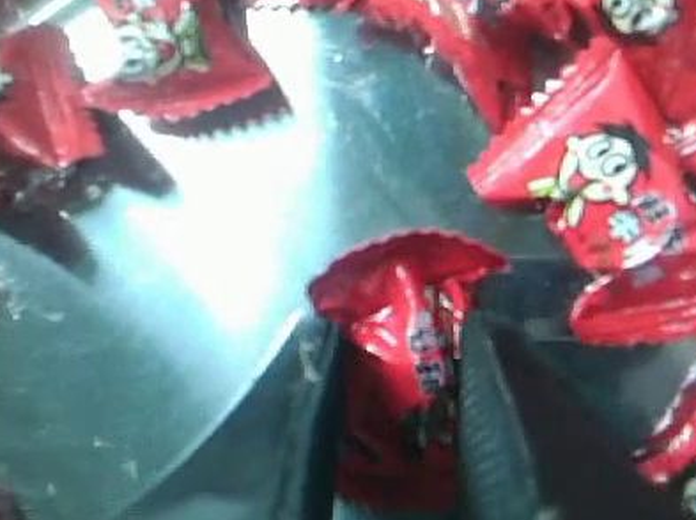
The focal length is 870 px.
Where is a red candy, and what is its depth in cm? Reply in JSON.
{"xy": [397, 296], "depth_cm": 11.4}
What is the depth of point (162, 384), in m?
0.135
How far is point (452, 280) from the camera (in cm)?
11.8
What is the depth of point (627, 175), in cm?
11.4
